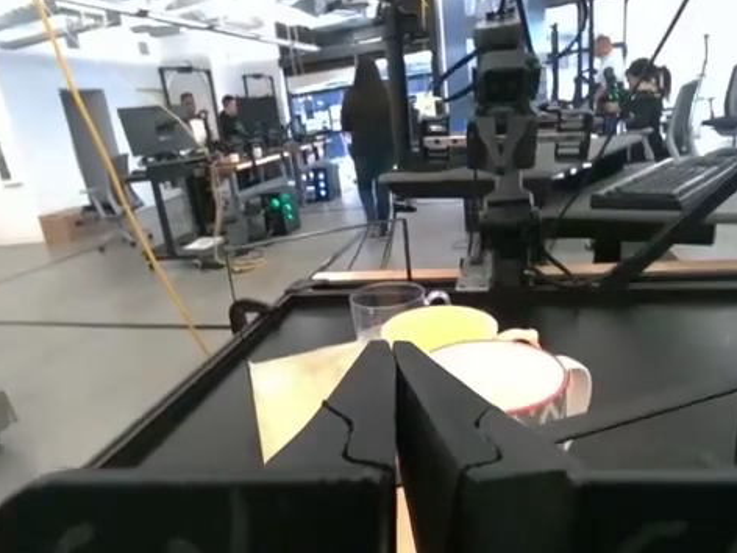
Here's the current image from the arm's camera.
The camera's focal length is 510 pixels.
[INFO] nearer item, the spot at pixel (267, 177) vs the spot at pixel (336, 453): the spot at pixel (336, 453)
[INFO] the spot at pixel (639, 208) or the spot at pixel (350, 428) in front: the spot at pixel (350, 428)
[INFO] the spot at pixel (259, 181) z distance from camera: 5332 millimetres
[INFO] more distant of the spot at pixel (597, 292) / the spot at pixel (358, 389): the spot at pixel (597, 292)
[INFO] direct distance the spot at pixel (350, 428)–the spot at pixel (267, 177): 5556 millimetres
